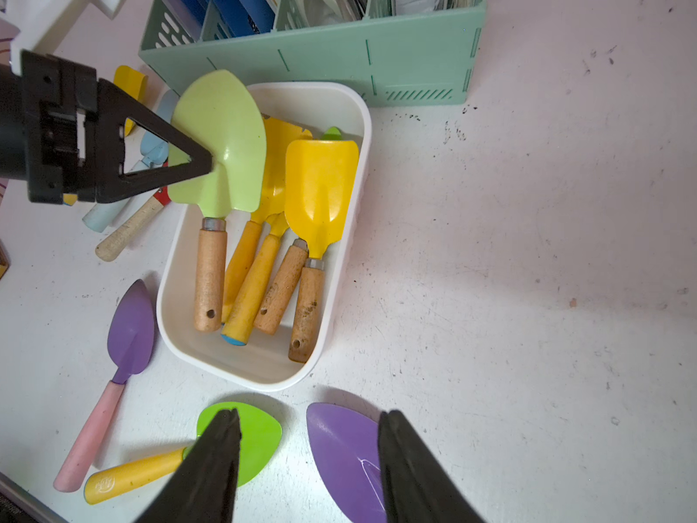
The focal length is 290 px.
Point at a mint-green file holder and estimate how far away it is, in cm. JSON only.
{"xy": [402, 59], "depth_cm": 25.2}
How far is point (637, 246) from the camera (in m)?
0.222
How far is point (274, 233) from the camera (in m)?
0.310
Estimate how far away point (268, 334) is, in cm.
29.5
